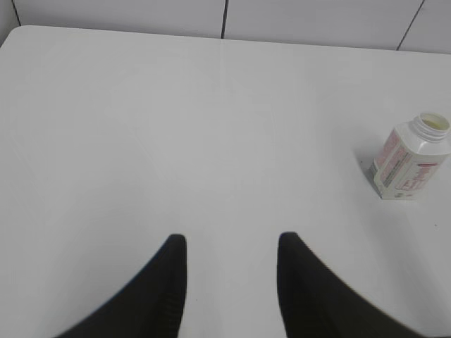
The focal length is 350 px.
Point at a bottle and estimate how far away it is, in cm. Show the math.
Pixel: (417, 146)
Endpoints: (379, 195), (441, 115)
Span in pixels = sqrt((441 - 379)^2 + (195 - 115)^2) = 101 px
Physical span: about 11.7 cm
Distance from the camera = focal length * physical span / span in pixels = 350 * 11.7 / 101 = 40.5 cm
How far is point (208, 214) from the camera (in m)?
0.41
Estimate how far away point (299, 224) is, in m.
0.41
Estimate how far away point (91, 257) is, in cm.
35.5
